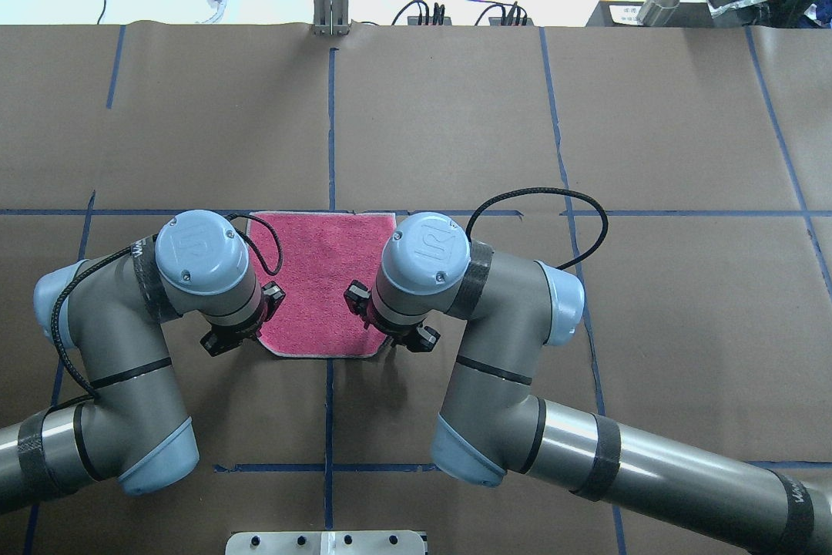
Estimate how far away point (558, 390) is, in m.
0.795
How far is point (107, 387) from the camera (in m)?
0.482
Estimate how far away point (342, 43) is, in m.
1.022
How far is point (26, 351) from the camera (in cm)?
81.1
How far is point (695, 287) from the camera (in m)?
0.855
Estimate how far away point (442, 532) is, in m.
0.729
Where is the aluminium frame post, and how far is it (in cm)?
(330, 17), 99.1 cm
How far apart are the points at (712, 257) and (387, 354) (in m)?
0.553
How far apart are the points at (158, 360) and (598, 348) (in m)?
0.645
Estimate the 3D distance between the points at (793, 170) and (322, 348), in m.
0.871
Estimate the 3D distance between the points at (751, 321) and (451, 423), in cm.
62.5
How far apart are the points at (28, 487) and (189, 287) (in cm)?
22.0
